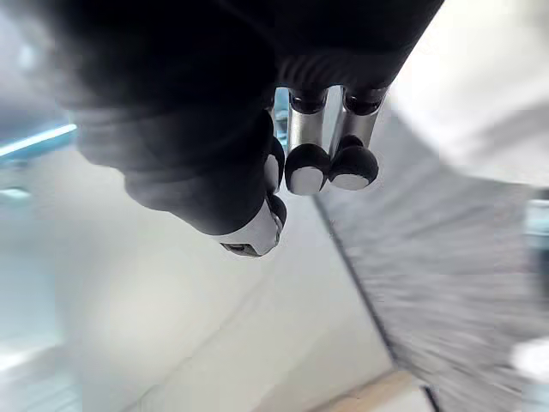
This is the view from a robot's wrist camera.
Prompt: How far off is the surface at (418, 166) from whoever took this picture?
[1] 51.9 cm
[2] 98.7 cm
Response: 2

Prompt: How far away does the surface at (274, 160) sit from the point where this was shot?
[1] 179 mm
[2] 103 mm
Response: 2

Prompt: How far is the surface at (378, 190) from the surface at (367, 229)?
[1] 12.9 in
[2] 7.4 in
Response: 1

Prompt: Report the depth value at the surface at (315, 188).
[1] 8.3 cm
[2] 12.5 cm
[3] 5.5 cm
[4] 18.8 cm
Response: 2

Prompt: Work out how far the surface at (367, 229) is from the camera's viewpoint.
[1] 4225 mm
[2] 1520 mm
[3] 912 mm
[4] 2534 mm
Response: 2

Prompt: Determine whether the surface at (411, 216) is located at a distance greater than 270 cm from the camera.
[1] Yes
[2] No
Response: 2

